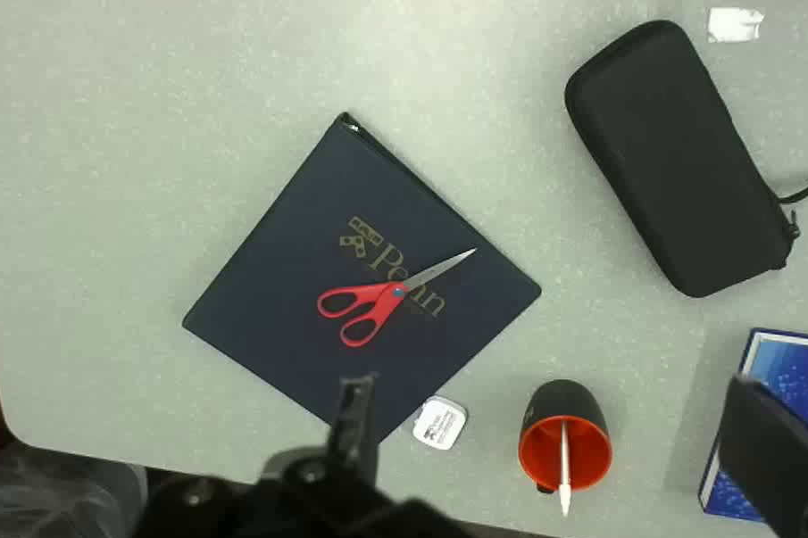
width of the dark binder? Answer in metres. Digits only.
0.263
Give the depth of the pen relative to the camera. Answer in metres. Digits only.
0.653
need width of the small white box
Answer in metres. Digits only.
0.053
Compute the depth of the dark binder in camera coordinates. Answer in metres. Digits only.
0.644
